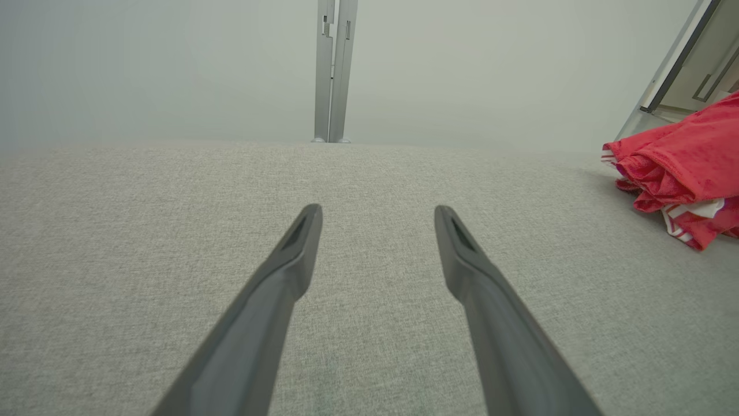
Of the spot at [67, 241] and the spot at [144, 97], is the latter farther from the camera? Yes
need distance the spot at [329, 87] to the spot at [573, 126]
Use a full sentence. The distance separating the spot at [329, 87] and the spot at [573, 126] is roughly 774 mm.
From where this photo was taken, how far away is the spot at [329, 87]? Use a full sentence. From the viewpoint of this photo, the spot at [329, 87] is 641 mm away.
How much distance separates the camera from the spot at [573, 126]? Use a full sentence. The distance between the camera and the spot at [573, 126] comes out to 878 mm.
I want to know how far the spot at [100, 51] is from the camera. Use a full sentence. The range from the camera to the spot at [100, 51] is 499 mm.
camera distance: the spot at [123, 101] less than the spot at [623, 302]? No
